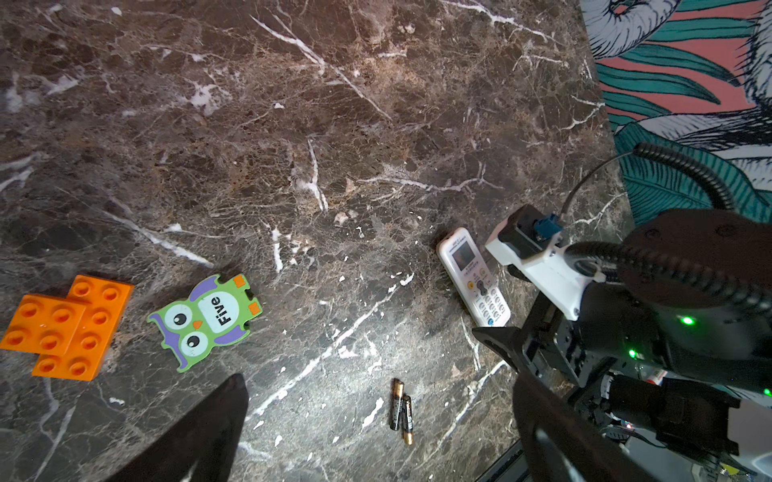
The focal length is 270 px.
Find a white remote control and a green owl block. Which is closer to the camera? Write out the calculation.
White remote control: pixel (462, 260), depth: about 32.8 cm
Green owl block: pixel (202, 322), depth: about 21.3 cm
Depths: 21.3 < 32.8
Closer to the camera: green owl block
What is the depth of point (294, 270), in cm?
26.5
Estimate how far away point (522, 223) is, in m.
0.229
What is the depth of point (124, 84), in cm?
22.1
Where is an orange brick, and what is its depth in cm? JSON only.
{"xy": [105, 295], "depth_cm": 19.6}
